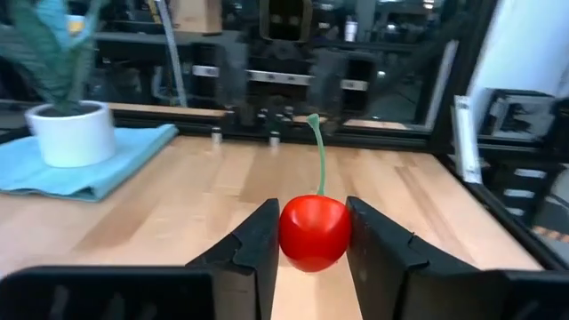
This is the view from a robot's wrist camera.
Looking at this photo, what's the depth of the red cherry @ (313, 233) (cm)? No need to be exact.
9

